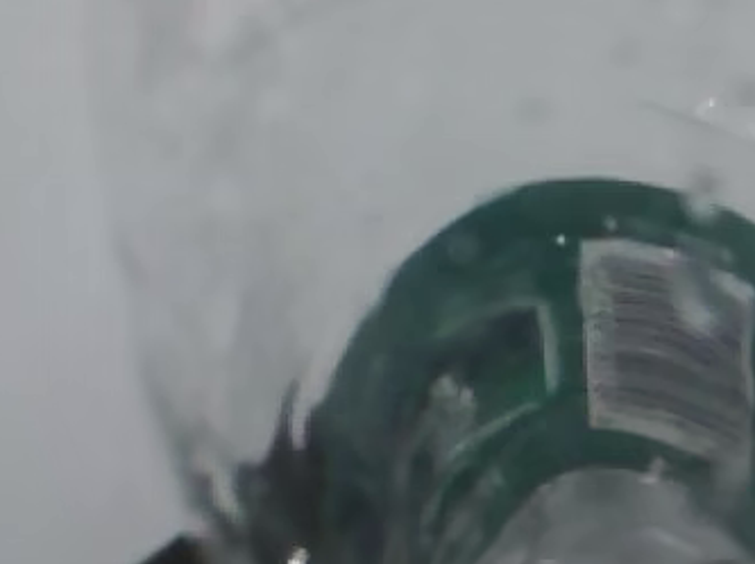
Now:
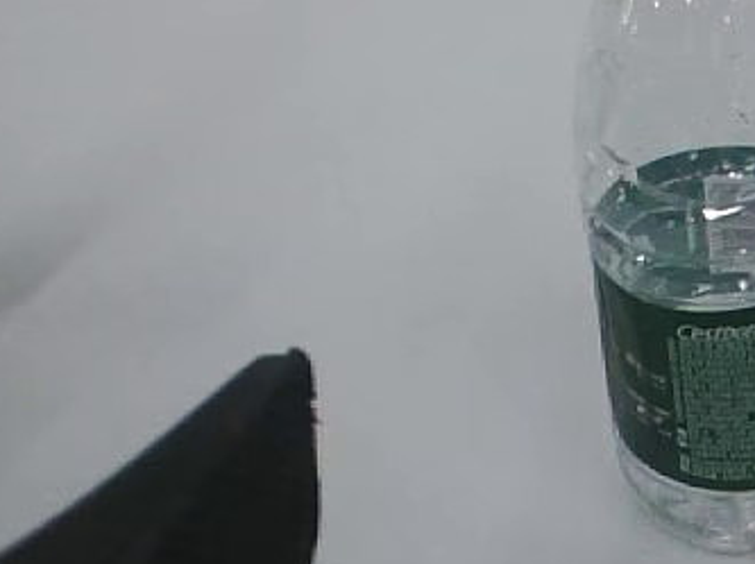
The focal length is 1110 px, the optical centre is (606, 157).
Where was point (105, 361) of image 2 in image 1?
out of view
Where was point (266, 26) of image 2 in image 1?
out of view
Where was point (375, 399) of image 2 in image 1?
out of view
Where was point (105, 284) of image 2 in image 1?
out of view
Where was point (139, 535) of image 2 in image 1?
on the gripper
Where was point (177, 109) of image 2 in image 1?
out of view
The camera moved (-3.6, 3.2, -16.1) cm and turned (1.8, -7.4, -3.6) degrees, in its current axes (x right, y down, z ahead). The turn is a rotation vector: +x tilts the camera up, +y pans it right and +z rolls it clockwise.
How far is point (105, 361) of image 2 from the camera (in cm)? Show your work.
Same point in image 1: out of view, so can't triangulate
Depth ≈ 34.0 cm
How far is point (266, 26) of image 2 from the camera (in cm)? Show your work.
Same point in image 1: out of view, so can't triangulate
Depth ≈ 51.2 cm
